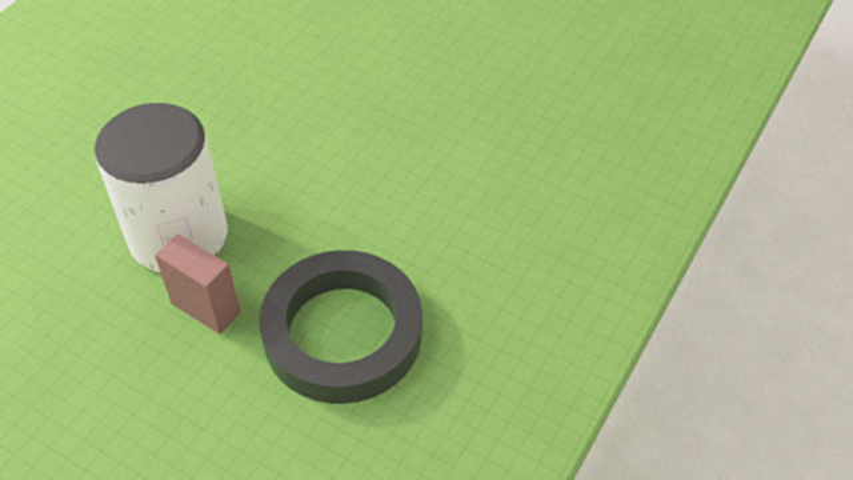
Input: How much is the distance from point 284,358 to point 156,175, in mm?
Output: 147
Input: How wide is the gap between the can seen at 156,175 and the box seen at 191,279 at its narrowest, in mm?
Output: 9
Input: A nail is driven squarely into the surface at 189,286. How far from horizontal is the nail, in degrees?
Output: 1
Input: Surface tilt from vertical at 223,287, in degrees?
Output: 0
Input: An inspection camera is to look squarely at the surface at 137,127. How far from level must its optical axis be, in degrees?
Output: 90
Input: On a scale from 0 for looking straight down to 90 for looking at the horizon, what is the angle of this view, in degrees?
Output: 38
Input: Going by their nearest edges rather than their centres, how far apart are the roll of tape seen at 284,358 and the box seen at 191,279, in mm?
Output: 20
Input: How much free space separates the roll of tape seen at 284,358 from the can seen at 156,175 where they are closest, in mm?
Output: 61
